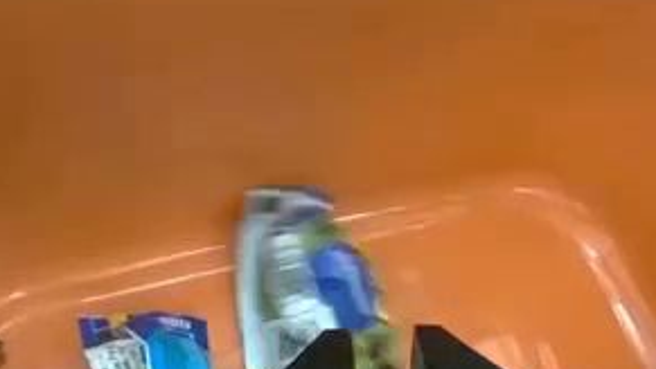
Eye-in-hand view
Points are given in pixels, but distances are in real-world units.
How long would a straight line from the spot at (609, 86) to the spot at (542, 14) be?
I'd say 0.044 meters.

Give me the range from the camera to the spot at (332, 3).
About 0.168 meters from the camera.

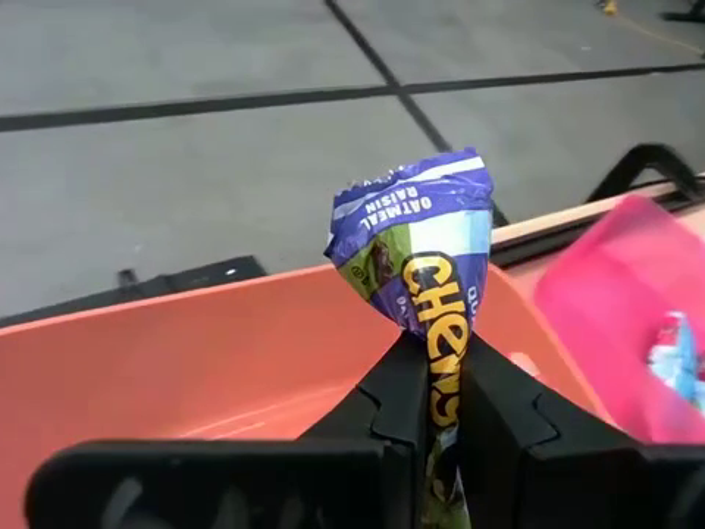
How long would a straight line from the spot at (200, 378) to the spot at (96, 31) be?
I'd say 2.212 meters.

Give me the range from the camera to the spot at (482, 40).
About 2.970 meters from the camera.

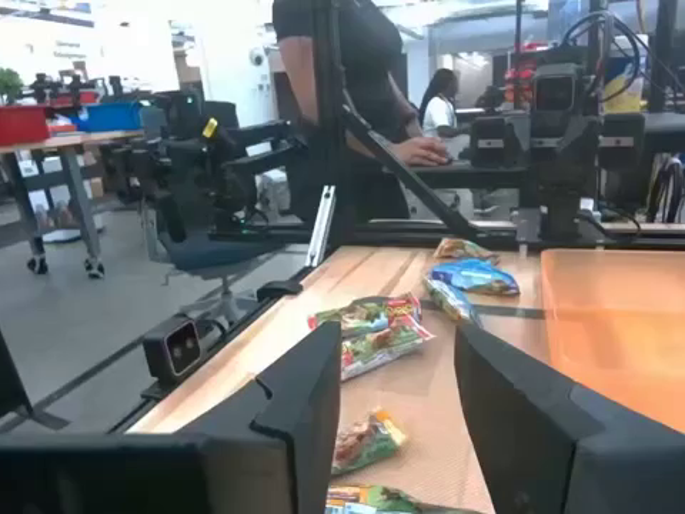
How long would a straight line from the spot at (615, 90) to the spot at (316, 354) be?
I'd say 1.474 meters.

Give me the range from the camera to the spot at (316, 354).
About 0.085 meters from the camera.

